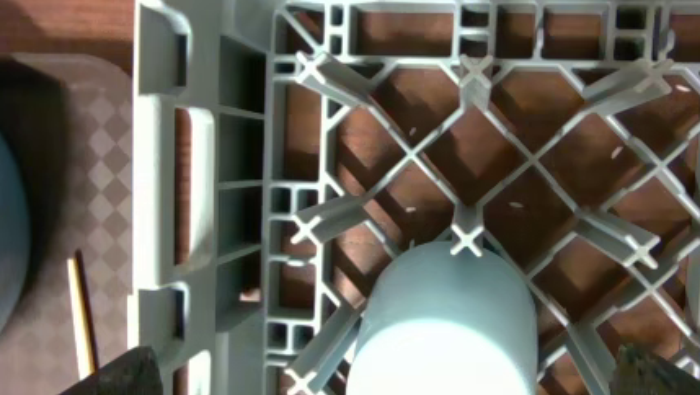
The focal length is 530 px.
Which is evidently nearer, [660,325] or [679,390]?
[679,390]

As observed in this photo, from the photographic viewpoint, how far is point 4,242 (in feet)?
0.865

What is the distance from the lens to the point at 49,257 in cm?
30.8

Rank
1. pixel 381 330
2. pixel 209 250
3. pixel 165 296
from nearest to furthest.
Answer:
pixel 381 330 < pixel 165 296 < pixel 209 250

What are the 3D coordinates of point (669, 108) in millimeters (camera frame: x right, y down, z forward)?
(147, -41, 230)

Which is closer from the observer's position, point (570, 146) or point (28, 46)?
point (570, 146)

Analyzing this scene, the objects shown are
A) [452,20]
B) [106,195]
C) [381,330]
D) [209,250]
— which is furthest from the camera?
[106,195]

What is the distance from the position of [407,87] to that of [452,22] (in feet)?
0.123

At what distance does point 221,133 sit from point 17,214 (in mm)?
127

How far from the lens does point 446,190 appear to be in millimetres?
241

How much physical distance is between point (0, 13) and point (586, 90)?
12.28 inches

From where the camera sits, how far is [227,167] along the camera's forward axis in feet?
0.774

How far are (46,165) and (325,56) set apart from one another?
8.00 inches

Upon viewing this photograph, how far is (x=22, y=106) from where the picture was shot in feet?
0.998

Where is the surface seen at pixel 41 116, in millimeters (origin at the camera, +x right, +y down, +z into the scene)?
(-168, -44, 302)

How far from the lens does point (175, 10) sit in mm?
187

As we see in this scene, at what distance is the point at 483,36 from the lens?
0.769ft

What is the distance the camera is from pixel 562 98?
0.240m

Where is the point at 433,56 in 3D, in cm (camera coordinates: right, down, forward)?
(4.1, -6.8, 25.4)

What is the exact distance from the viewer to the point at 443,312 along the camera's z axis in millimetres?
159

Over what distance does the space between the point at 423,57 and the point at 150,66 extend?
125 mm

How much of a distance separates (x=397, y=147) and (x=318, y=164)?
0.041 metres

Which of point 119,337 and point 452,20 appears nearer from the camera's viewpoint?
point 452,20
